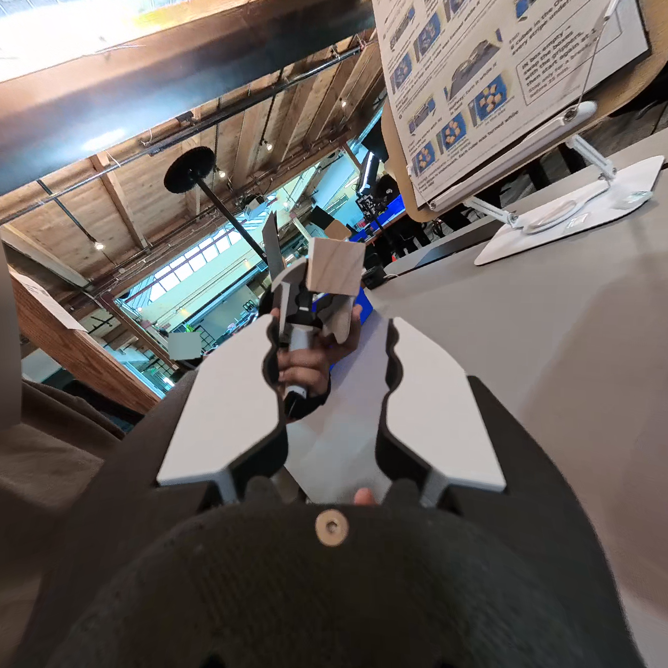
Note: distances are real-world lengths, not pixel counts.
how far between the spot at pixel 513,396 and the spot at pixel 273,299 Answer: 236 mm
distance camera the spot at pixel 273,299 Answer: 275 mm.
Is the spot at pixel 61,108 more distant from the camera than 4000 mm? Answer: No.
